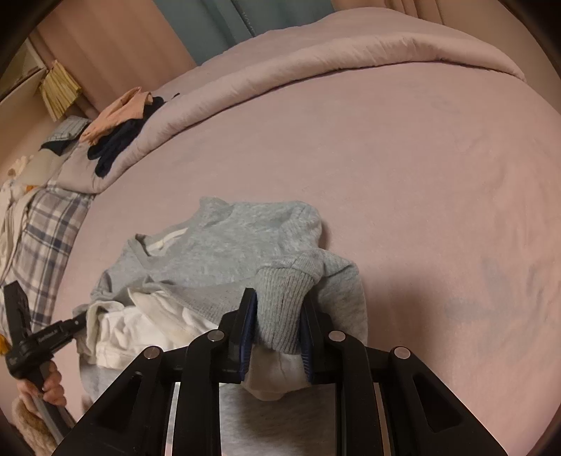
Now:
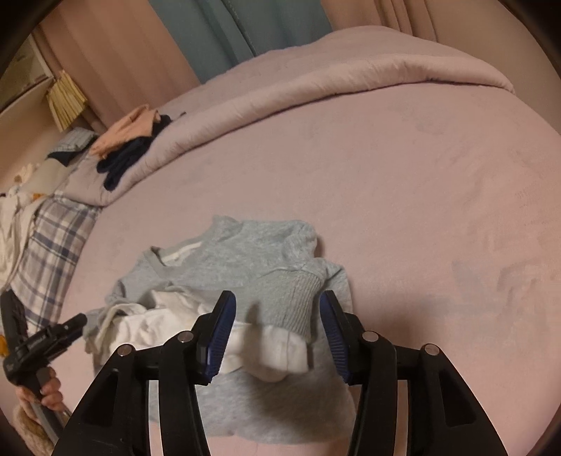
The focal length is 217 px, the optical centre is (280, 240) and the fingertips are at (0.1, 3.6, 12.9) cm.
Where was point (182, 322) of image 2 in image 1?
[158, 325]
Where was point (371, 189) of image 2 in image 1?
[384, 170]
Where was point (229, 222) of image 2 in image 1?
[218, 205]
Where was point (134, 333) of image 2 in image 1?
[111, 332]
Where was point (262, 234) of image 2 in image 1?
[255, 218]
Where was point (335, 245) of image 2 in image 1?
[343, 233]
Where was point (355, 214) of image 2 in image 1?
[367, 198]
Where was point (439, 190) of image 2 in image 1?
[462, 175]
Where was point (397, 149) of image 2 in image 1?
[411, 126]
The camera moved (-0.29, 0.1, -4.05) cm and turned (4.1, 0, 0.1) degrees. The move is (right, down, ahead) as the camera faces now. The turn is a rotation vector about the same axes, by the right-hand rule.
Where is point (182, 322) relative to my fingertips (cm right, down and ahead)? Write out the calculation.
In image 1: (158, 325)
Lens distortion: too large to triangulate
Estimated depth ≈ 16.2 cm
Right of the camera ≈ -8.3 cm
Down from the camera ≈ 6.9 cm
From the fingertips = (right, down, depth) - fingertips = (-8.3, 6.9, 16.2) - (0.1, 3.6, 12.9) = (-8.4, 3.3, 3.3) cm
Between the fingers? no
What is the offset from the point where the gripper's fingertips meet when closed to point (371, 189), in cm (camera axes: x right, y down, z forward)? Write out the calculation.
In image 1: (384, 170)
Lens distortion: too large to triangulate
Estimated depth ≈ 23.8 cm
Right of the camera ≈ 10.9 cm
Down from the camera ≈ -6.1 cm
From the fingertips = (right, down, depth) - fingertips = (10.9, -6.1, 23.8) - (0.1, 3.6, 12.9) = (10.8, -9.7, 10.9) cm
Between the fingers? no
